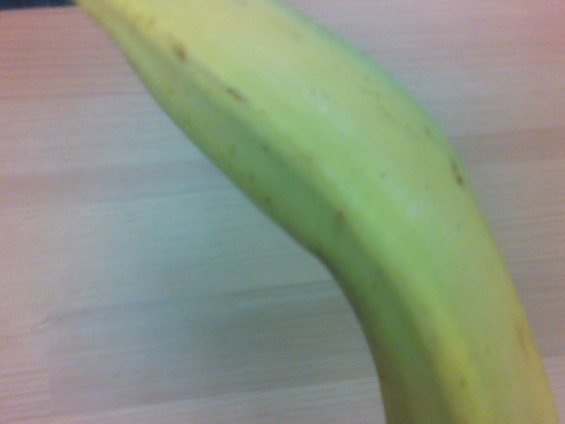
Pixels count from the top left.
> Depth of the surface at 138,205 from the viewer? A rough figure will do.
0.26 m
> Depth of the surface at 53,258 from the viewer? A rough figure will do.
0.25 m
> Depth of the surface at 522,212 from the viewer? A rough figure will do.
0.26 m
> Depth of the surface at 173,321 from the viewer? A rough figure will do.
0.26 m
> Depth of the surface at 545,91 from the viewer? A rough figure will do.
0.27 m
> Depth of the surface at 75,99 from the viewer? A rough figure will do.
0.26 m
